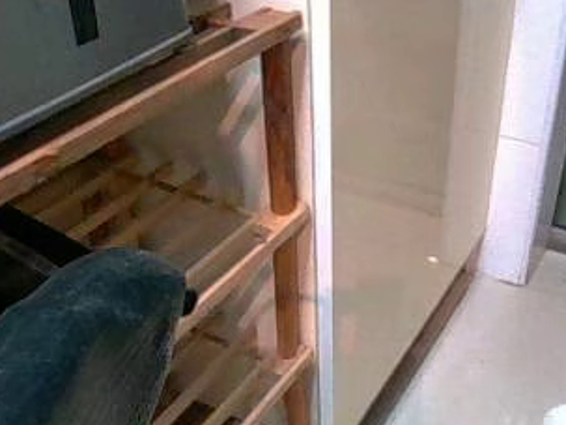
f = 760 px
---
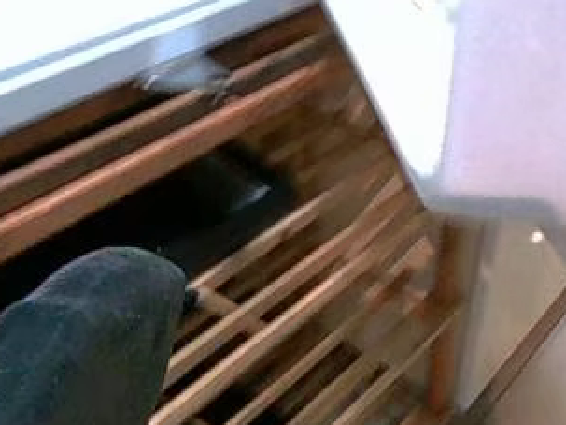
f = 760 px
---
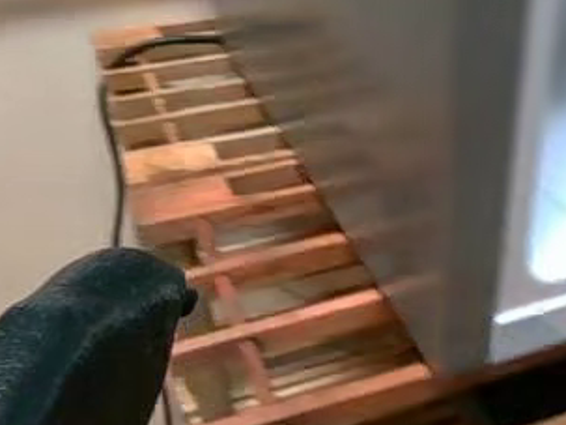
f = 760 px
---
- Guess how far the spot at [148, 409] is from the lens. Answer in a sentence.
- The camera is 95 millimeters from the spot at [148, 409].
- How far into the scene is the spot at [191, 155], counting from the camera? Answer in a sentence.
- I'd estimate 442 millimeters.
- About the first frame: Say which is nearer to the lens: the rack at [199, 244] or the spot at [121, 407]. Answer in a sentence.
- That would be the spot at [121, 407].
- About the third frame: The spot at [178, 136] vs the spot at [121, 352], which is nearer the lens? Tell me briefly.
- Looks like the spot at [121, 352].
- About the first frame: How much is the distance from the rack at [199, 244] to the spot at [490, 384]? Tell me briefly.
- Roughly 568 millimeters.
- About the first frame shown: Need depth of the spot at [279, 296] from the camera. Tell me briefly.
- 743 millimeters, roughly.
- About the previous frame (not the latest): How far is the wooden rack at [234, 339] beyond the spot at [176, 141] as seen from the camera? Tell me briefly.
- Around 142 millimeters, I think.
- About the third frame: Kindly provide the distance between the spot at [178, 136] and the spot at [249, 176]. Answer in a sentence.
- My estimate is 99 millimeters.
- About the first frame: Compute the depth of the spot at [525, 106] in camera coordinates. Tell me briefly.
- Roughly 1103 millimeters.
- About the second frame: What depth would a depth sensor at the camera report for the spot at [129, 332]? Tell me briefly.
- 87 millimeters from the camera.
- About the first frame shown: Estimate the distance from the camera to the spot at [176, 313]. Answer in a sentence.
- I'd say 103 millimeters.
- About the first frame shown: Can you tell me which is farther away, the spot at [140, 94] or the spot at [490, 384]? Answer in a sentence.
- That would be the spot at [490, 384].
